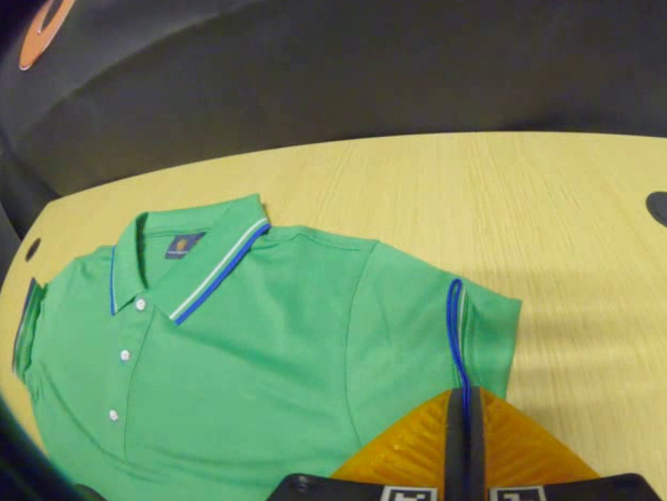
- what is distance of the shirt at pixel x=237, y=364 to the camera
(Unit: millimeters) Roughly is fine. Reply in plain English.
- The shirt at pixel x=237, y=364 sits 182 mm from the camera.
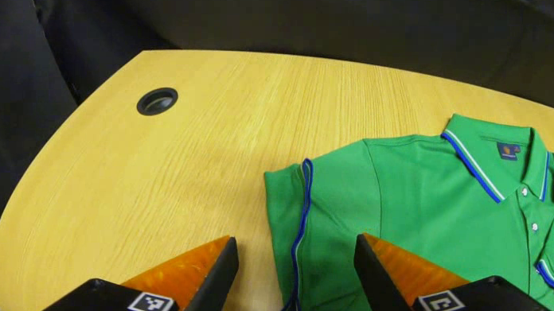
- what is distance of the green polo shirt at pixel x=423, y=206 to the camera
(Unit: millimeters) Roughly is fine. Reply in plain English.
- The green polo shirt at pixel x=423, y=206 sits 172 mm from the camera.
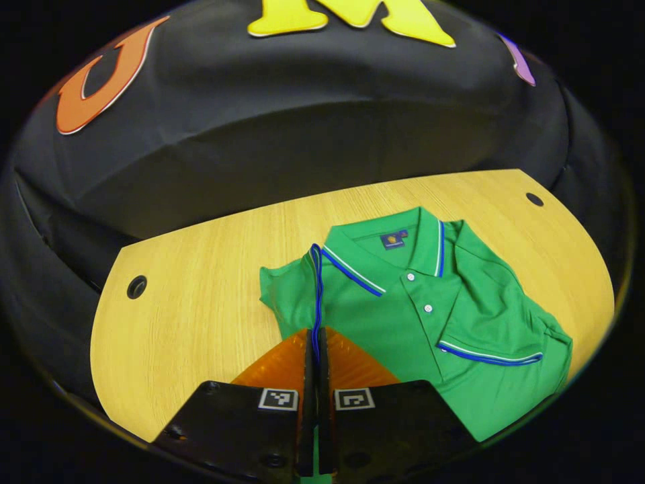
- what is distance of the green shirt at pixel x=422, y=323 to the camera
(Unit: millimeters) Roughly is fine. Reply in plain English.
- The green shirt at pixel x=422, y=323 sits 187 mm from the camera.
